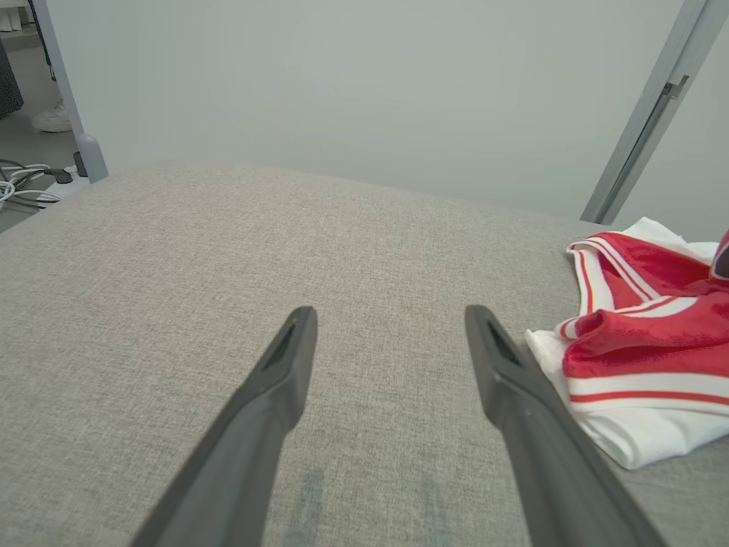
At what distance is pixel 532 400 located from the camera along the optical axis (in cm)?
7.0

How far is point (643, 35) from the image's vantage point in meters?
0.477

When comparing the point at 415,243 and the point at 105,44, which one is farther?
the point at 105,44

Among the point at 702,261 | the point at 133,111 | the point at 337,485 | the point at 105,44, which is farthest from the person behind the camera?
the point at 133,111

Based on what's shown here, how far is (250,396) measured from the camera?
0.077 meters

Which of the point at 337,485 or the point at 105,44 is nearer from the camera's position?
the point at 337,485

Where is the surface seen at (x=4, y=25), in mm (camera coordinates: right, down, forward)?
(-1623, -1118, 1695)

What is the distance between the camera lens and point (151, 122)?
70.8 centimetres

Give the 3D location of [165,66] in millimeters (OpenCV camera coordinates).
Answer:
(-329, -344, 639)

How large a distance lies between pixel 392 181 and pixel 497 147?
19.2 cm

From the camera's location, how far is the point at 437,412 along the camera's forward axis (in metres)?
0.179

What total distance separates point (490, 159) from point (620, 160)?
21.5cm

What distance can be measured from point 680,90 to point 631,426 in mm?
601

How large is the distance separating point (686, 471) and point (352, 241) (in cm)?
23.8

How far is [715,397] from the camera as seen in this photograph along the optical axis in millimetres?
162

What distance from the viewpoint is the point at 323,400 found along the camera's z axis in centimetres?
18.2

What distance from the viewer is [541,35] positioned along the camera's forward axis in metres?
0.506

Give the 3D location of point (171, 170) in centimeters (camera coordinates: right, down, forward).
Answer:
(-19.8, -10.6, 40.3)

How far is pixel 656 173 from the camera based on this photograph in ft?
1.931

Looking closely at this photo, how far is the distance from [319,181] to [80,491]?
0.318 meters

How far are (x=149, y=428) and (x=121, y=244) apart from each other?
0.158 metres

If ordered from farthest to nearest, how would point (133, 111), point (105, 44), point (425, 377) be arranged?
point (133, 111), point (105, 44), point (425, 377)

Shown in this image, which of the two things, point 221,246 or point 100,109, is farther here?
point 100,109
